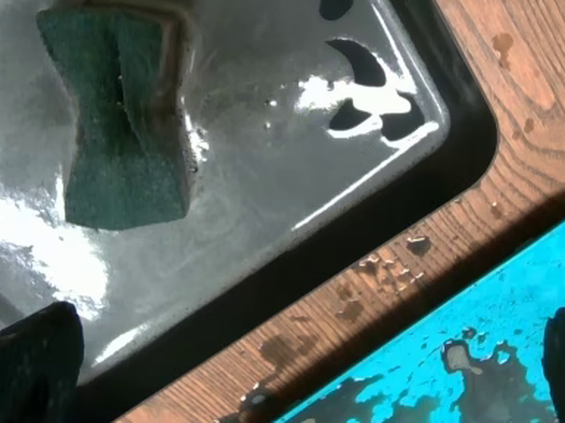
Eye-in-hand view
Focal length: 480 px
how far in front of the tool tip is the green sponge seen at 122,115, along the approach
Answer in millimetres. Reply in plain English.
The green sponge seen at 122,115 lies ahead of the gripper tips, along the gripper axis, by 107 millimetres.
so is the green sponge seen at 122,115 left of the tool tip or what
yes
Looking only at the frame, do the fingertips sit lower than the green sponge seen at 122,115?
Yes.
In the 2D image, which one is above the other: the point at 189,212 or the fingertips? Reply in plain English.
The point at 189,212 appears above the fingertips in the 2D image.
